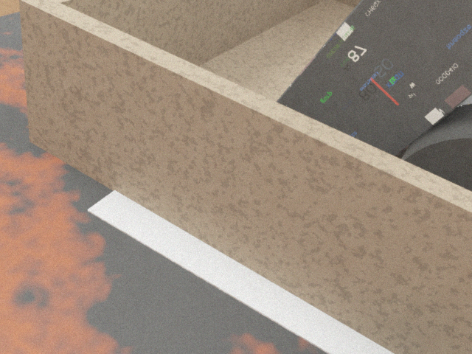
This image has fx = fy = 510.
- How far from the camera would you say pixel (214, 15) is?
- 13.6 inches
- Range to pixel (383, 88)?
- 8.7 inches
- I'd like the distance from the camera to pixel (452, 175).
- 8.1 inches
